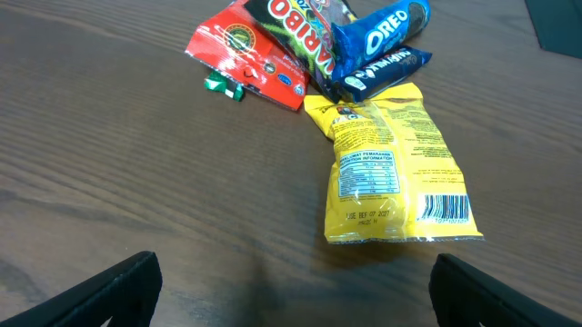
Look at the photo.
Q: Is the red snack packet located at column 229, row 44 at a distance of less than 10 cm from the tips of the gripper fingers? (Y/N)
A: N
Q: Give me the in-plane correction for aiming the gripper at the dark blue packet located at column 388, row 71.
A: In the plane perpendicular to the gripper's axis, the tool must move to align with the dark blue packet located at column 388, row 71 by 9.4 cm right and 2.6 cm up.
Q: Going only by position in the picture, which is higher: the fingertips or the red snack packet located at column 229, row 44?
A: The red snack packet located at column 229, row 44 is higher in the picture.
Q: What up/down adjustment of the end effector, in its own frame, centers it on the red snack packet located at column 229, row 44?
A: The up/down move of the end effector in its own frame that lines it up with the red snack packet located at column 229, row 44 is 5.2 cm up.
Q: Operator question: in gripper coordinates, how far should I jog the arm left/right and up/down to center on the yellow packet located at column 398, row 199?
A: To line the gripper up with the yellow packet located at column 398, row 199 in its own frame, it should move 6.9 cm right and 3.3 cm down.
